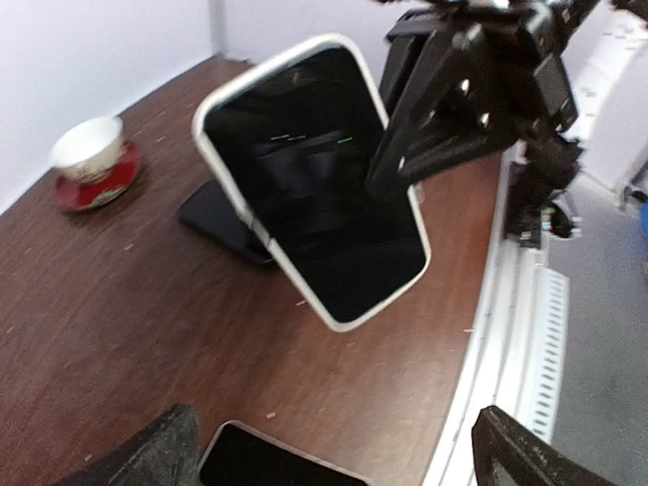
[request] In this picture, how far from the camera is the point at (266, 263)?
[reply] 381 mm
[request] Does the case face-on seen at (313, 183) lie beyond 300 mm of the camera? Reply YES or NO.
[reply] NO
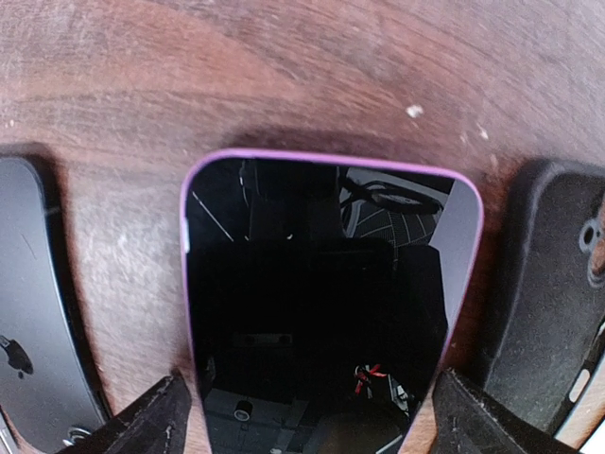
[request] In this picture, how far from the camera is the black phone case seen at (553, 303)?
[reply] 83 mm
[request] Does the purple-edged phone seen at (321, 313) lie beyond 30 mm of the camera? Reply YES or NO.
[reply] YES
